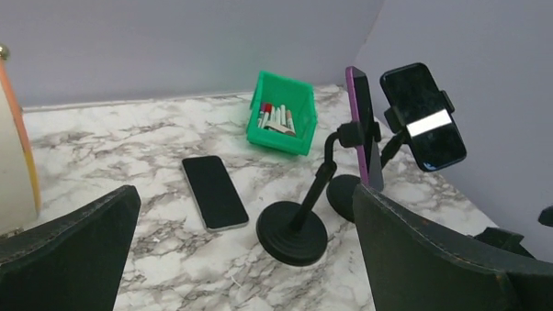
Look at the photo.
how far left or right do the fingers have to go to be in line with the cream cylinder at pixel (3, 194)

Measured left/right from the fingertips, the cream cylinder at pixel (3, 194) sits 22.2 centimetres to the left.

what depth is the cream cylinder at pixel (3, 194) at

As far as I can tell, the cream cylinder at pixel (3, 194) is 31.5 centimetres from the camera.

